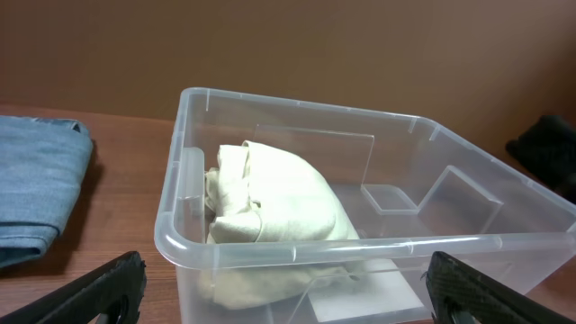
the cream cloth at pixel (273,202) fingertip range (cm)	18
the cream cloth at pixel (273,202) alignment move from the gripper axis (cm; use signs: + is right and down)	(-1, 8)
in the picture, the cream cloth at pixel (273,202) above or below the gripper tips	above
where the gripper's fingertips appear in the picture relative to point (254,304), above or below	above
